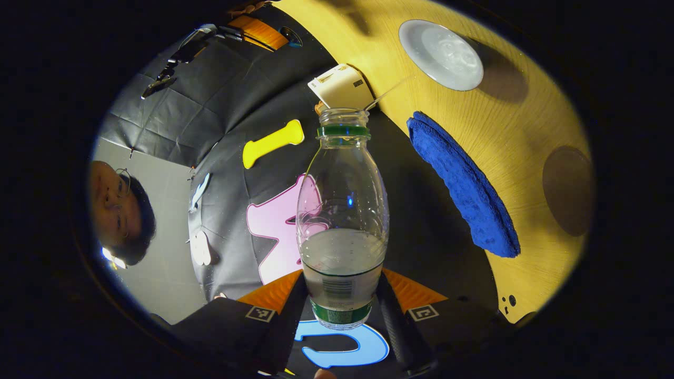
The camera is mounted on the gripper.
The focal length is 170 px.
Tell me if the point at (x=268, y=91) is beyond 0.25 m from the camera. yes
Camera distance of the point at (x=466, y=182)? That's 0.216 m.
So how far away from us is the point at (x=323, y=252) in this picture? 0.091 m, roughly.
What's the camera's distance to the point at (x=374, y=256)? Roughly 0.094 m.
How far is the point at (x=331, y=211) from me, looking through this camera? It's 0.090 m away.
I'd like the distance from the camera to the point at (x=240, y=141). The point at (x=240, y=141) sits about 0.665 m away.
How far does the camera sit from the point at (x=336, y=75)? It's about 0.368 m away.
